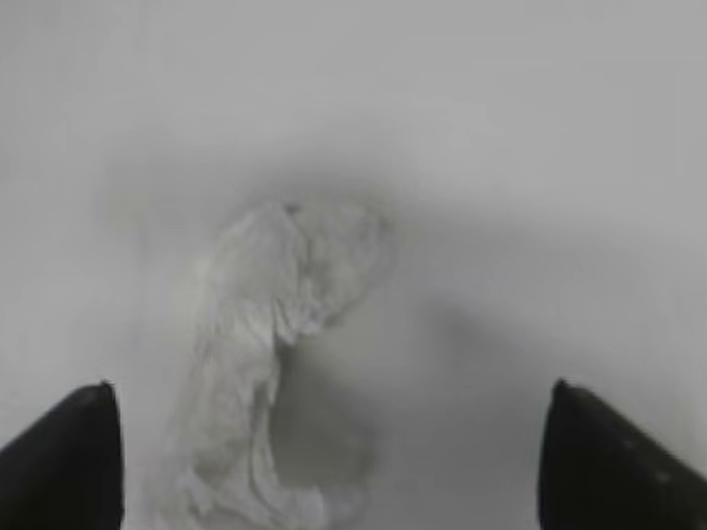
[INFO] the wad near (267,395) camera depth: 9.0 inches.
[INFO] straight-line distance point (526,506) to the wad near (267,395): 3.1 inches.
[INFO] depth at point (526,506): 9.1 inches.
[INFO] point (673,35) / point (231,410) distance: 7.6 inches.
[INFO] real distance point (414,41) to point (599,48): 2.5 inches.
[INFO] closer: point (231,410) or point (599,48): Point (231,410).
[INFO] point (704,356) distance from point (188,127): 6.7 inches.
